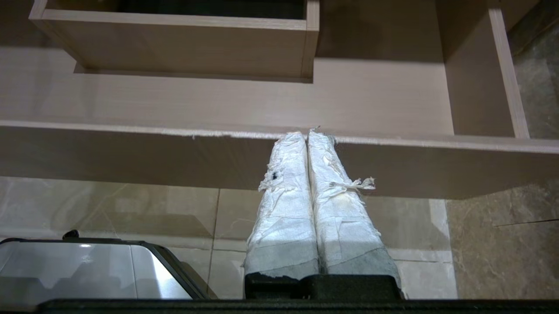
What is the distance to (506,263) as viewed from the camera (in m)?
0.49

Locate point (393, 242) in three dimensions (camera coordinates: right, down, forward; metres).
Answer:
(0.282, 0.213, 0.711)

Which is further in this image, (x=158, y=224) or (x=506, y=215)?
(x=158, y=224)

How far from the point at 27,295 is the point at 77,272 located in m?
0.07

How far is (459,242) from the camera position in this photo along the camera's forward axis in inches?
24.63

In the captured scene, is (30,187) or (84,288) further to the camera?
(30,187)

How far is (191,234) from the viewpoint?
0.68m

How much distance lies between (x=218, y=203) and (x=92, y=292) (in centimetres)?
31.8

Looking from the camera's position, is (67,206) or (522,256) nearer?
(522,256)

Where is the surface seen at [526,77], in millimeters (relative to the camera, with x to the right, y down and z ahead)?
(403, -134, 461)

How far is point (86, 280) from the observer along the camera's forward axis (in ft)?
1.45

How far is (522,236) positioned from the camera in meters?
0.46

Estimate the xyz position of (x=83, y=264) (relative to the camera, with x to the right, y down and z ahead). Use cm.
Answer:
(-32.1, 17.1, 44.8)

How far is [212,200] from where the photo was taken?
70.9cm

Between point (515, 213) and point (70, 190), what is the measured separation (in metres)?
0.96

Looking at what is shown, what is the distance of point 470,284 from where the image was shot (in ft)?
1.92

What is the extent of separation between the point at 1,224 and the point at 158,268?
53.4cm

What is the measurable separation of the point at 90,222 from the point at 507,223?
0.89m

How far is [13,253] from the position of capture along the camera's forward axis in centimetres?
45.0

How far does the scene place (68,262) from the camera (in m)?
0.45

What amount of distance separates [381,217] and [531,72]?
1.415 ft
